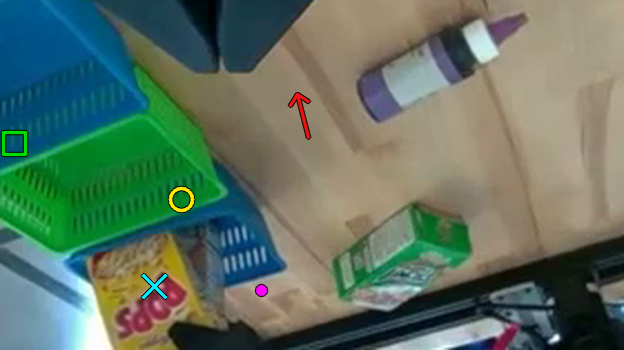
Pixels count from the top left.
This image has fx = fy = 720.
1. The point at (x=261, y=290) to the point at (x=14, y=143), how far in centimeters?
37.6 centimetres.
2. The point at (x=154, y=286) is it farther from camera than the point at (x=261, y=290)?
No.
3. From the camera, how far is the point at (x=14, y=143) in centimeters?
45.8 centimetres.
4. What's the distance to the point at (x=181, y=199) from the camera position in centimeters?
53.0 centimetres.
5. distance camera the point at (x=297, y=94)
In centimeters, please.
52.7 centimetres.
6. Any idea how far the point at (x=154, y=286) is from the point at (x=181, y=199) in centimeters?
6.8 centimetres.
